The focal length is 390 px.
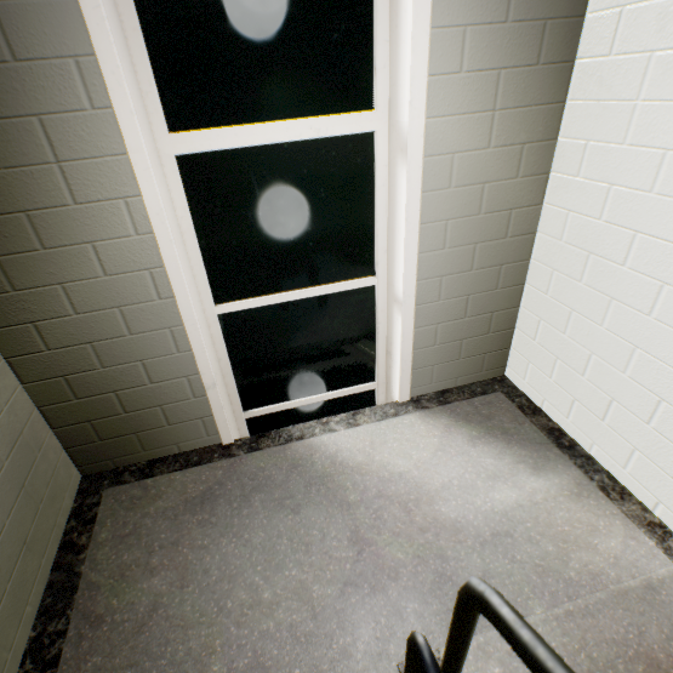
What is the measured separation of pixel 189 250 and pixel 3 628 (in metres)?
1.83

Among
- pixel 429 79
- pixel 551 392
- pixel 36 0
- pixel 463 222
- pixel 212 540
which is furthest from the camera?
pixel 551 392

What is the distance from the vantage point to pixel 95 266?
1797 mm

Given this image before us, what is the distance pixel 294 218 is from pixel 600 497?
2213mm

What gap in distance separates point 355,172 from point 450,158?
484 mm

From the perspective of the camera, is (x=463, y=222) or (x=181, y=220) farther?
(x=463, y=222)

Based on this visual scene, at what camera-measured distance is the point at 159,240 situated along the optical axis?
180 cm

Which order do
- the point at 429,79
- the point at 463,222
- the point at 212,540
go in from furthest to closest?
the point at 463,222, the point at 212,540, the point at 429,79

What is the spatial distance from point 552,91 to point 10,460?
3.18 metres

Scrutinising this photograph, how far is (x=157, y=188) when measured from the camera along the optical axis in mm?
1697

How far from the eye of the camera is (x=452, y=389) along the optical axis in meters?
2.87

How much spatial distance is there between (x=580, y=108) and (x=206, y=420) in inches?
104

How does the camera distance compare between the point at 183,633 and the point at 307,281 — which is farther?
the point at 307,281

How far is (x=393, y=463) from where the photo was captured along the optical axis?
2.33 metres

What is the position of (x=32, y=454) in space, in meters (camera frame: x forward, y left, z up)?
(1.94, 1.58, -0.61)

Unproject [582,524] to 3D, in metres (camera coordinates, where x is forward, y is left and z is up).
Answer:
(1.96, -1.22, -0.94)

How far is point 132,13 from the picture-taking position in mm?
1537

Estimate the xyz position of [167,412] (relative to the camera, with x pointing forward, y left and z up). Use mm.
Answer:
(2317, 1035, -470)

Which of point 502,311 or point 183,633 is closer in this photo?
point 183,633

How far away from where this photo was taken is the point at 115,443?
2.32 metres

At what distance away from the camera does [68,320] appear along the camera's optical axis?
1.88 m

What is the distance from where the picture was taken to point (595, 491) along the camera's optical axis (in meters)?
2.11

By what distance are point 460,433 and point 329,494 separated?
94 cm
